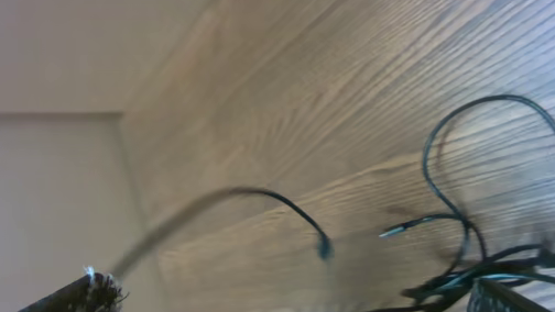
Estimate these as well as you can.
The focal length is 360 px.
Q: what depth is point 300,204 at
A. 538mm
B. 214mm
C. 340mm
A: A
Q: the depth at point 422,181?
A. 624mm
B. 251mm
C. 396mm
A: C
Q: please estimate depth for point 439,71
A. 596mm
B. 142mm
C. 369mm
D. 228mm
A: C
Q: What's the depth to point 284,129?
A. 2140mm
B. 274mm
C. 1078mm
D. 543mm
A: D
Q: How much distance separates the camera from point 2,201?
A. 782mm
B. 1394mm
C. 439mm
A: A
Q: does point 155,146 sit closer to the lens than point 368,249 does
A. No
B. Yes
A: A
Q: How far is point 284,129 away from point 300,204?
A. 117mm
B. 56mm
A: A
